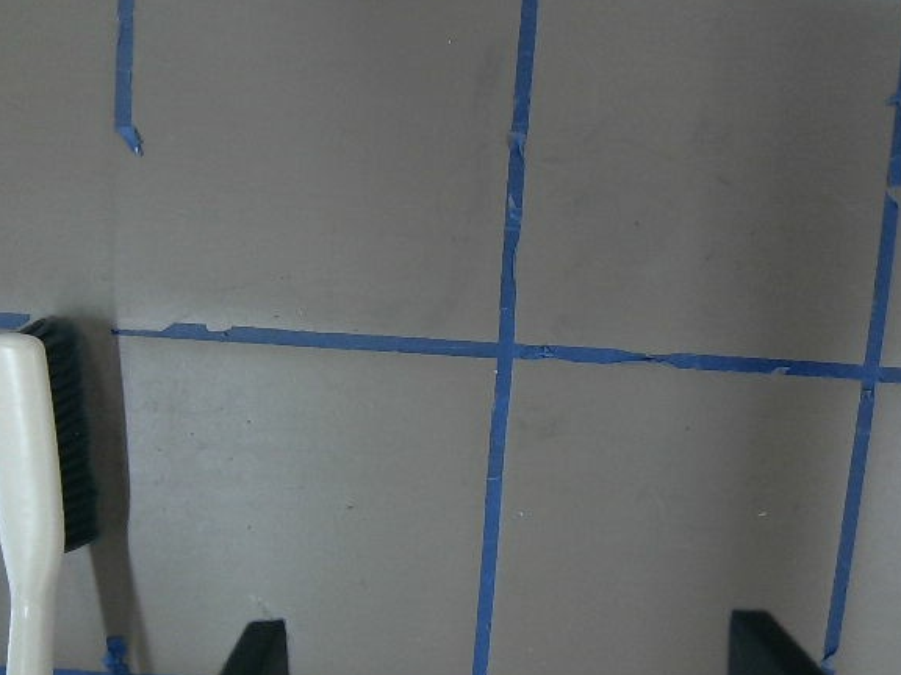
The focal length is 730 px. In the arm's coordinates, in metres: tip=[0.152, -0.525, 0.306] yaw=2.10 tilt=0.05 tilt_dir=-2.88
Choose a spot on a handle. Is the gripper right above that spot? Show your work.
Handle: at (13, 358)
Going straight down, the gripper lands at: (463, 431)
Error right in the picture ≈ -0.251 m
Error up in the picture ≈ 0.055 m
Picture right, in the arm's axes = (cos(yaw), sin(yaw)) = (cos(2.10), sin(2.10)) = (-0.505, 0.863)
Picture up, in the arm's axes = (-sin(yaw), cos(yaw)) = (-0.863, -0.505)
Move = error right · picture right + error up · picture up = -0.251 · (-0.505, 0.863) + 0.055 · (-0.863, -0.505) = (0.079, -0.244) m
Goal = tip + move = (0.152, -0.525) + (0.079, -0.244) = (0.231, -0.769) m
Length of the move = √(0.079² + (-0.244)²) = 0.256 m
Lined up (within 0.02 m)? 0.256 ≥ 0.02, so no
